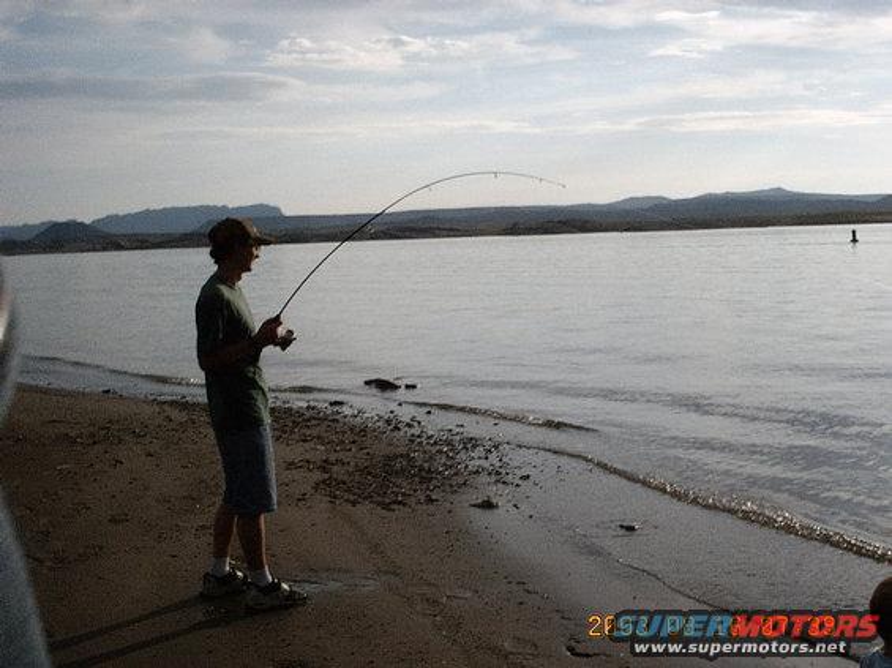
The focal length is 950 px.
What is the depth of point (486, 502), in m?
8.60
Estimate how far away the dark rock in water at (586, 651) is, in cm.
540.6
